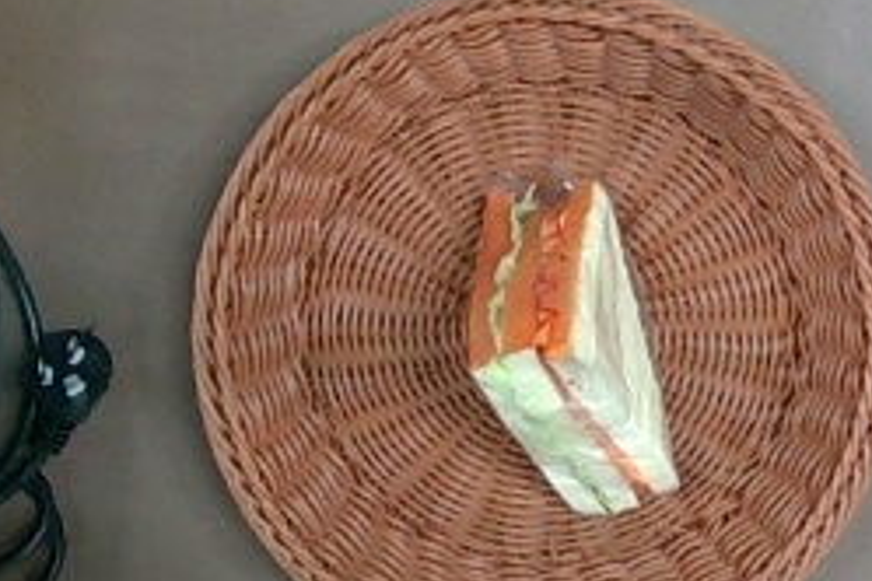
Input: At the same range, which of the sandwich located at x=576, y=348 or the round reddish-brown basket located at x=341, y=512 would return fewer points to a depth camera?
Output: the sandwich
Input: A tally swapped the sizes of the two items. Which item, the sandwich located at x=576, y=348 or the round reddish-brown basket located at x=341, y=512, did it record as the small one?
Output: the round reddish-brown basket
